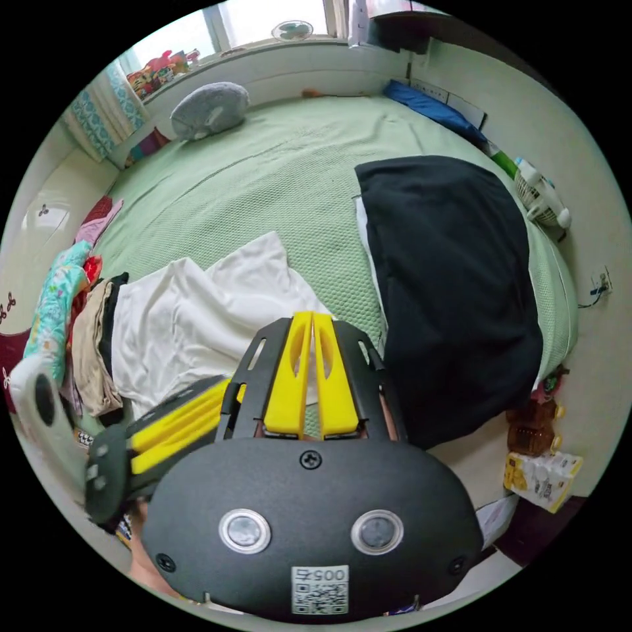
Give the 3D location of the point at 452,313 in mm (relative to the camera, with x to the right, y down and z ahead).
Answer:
(130, -6, 150)

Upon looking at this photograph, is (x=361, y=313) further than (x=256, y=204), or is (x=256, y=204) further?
(x=256, y=204)

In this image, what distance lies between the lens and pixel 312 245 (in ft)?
0.940

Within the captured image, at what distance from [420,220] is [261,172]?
40.0 centimetres

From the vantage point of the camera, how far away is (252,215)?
0.319 meters

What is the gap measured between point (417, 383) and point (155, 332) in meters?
0.438

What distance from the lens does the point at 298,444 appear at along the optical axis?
0.156ft

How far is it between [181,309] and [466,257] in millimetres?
439

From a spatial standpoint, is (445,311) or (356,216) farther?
(356,216)

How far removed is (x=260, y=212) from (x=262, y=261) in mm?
127

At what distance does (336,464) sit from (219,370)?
0.886 feet

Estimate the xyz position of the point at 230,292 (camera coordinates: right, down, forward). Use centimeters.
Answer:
(-14.4, -4.5, 28.1)

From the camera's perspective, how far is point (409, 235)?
7.04 inches

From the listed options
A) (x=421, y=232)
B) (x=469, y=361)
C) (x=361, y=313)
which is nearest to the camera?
(x=469, y=361)

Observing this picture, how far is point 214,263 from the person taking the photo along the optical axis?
0.978 ft

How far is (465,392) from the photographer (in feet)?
0.498

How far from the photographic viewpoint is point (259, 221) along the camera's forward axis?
1.027 ft

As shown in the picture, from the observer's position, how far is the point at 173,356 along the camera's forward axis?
0.267 m

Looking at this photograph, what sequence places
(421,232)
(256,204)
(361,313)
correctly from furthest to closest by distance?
1. (256,204)
2. (361,313)
3. (421,232)

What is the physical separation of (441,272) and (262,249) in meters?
0.265

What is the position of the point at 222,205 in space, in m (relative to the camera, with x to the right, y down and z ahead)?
(-0.215, -0.254, 0.332)

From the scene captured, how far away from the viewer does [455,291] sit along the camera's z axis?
153 millimetres

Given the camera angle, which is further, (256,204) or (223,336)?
(256,204)
